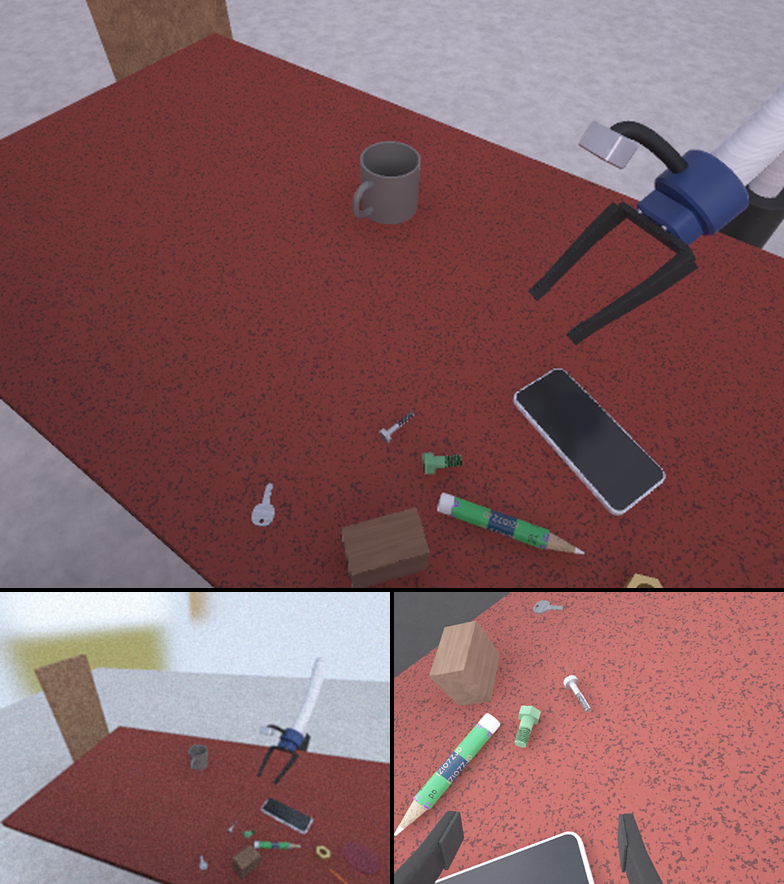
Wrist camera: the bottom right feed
closer one? point [494, 638] / point [622, 881] Answer: Point [622, 881], I think.
How far from the camera would you say point [696, 813] is? Answer: I'd say 24.1 centimeters.
What's the depth to the key at [545, 607]? Answer: Depth: 39.4 centimeters.
How far away does the marker at [449, 769] sit from the point where this was shot? Answer: Roughly 29.6 centimeters from the viewpoint.
